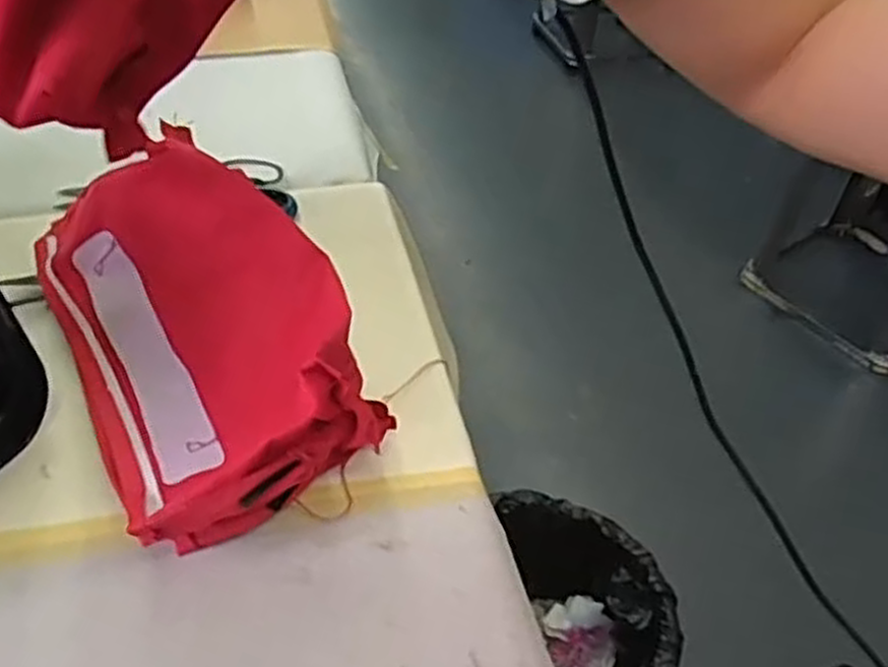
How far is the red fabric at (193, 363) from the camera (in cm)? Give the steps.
Opposite edges: (146, 139), (287, 502)
Actual span ≈ 17.9 cm
Span in the image = √((287 − 146)² + (502 − 139)²) = 389 px
Focal length ≈ 810 px
Distance from the camera = focal length × actual span ÷ span in the image = 810 × 17.9 ÷ 389 = 37.3 cm
